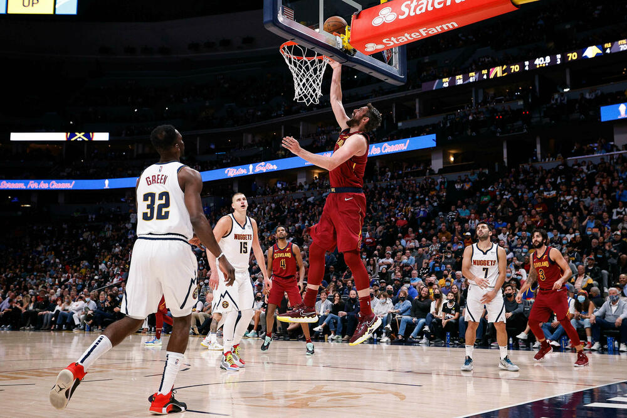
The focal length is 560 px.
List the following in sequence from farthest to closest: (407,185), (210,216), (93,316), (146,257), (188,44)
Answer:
1. (188,44)
2. (210,216)
3. (407,185)
4. (93,316)
5. (146,257)

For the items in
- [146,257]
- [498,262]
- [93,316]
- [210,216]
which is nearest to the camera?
[146,257]

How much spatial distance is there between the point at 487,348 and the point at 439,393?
7.13 m

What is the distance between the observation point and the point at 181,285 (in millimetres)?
4590

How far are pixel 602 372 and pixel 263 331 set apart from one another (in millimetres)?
9150

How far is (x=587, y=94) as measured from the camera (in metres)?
24.3

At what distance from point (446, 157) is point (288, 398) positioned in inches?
978

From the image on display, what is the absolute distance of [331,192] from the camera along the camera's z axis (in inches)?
212

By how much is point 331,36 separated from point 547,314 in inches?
226

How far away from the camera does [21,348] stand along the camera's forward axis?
37.1 feet

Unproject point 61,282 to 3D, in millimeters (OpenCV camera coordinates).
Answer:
(-11305, 3280, 25266)

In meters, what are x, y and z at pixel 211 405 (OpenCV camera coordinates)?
(-0.86, 1.66, 4.75)

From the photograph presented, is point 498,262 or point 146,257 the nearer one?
point 146,257

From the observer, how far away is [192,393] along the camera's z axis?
549 centimetres

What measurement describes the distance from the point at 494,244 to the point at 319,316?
7.18m

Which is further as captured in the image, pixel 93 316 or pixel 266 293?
pixel 93 316

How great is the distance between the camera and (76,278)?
80.5 ft

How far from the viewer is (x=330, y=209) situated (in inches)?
208

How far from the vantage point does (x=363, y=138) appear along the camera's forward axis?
516 cm

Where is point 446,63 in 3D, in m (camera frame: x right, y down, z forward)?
(7.23, -7.91, 30.53)

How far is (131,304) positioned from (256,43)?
124 ft

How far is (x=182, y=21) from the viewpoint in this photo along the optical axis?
40.5 m

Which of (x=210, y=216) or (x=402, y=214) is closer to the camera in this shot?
(x=402, y=214)
